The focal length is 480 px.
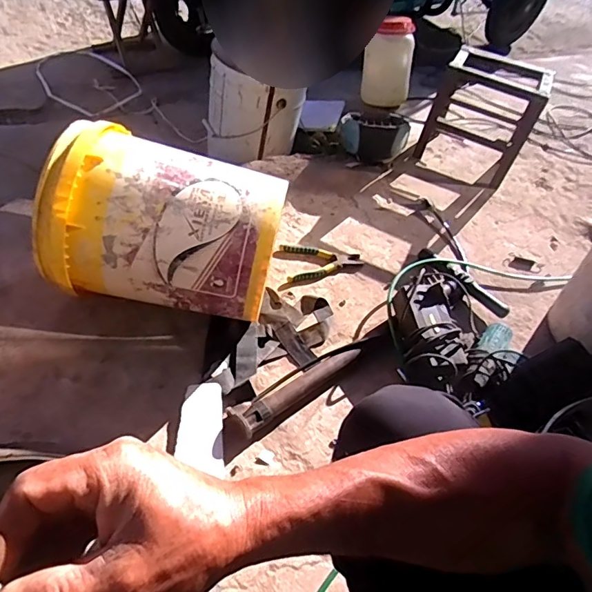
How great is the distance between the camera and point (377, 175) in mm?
1346

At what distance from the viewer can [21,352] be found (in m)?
0.832

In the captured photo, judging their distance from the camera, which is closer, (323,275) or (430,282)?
(430,282)

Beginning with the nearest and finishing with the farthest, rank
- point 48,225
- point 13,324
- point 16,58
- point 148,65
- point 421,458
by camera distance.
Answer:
point 421,458
point 48,225
point 13,324
point 16,58
point 148,65

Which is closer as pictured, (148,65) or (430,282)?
(430,282)

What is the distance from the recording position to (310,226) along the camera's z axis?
1159 mm

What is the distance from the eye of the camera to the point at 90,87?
1814mm

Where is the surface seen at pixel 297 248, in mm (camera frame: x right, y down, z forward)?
(2, -109, 1081)

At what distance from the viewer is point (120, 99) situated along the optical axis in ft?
5.804

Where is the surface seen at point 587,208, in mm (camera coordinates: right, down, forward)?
(864, -261, 1411)

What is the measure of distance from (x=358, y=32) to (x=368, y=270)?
3.397 ft

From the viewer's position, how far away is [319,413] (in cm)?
82.1

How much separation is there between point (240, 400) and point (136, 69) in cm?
185.4

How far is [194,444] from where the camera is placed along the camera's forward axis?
2.446ft

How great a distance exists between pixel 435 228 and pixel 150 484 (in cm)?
110.1

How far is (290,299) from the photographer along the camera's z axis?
99.0cm

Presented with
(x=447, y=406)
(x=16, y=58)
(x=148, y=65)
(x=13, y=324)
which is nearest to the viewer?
(x=447, y=406)

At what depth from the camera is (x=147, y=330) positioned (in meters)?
0.893

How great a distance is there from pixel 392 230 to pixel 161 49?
1.491 metres

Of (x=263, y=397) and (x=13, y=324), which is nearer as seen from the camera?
(x=263, y=397)

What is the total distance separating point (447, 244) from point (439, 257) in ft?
0.257

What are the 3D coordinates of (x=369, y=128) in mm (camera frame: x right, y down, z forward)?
(211, -480, 1367)

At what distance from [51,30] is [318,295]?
192.4 cm
